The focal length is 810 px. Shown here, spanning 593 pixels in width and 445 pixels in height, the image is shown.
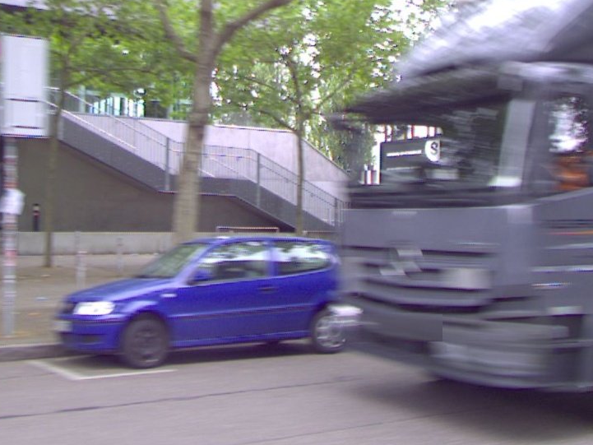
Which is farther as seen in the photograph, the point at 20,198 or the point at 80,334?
the point at 20,198

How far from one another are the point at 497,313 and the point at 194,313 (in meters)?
3.70

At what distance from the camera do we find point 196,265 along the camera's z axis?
8.92 m

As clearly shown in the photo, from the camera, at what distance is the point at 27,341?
9.82 metres

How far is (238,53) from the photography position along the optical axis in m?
22.3

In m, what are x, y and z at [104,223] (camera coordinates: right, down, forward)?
(-6.86, 0.02, 28.16)

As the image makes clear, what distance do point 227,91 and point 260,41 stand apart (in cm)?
290

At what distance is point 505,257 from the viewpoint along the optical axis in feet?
20.4

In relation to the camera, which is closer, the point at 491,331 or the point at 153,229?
the point at 491,331

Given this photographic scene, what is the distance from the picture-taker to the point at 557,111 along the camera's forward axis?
7.83 m

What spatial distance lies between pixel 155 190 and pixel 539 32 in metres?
22.8

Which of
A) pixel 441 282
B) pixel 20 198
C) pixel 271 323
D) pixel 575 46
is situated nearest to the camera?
pixel 575 46

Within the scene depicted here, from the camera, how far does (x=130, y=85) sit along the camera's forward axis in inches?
865

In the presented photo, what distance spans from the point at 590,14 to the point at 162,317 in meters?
5.13

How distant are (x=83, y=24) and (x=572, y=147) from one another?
16898 millimetres

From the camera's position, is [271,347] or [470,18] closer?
[470,18]

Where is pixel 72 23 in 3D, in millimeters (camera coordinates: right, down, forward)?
(-5839, -4976, 20505)

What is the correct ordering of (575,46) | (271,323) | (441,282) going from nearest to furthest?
(575,46) < (441,282) < (271,323)

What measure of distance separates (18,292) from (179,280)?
19.1ft

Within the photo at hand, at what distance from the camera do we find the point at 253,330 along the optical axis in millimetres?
9441

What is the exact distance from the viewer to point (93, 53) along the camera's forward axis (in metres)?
19.8

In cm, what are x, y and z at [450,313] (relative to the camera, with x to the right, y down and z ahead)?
(122, 71, 669)

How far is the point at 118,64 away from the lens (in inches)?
752
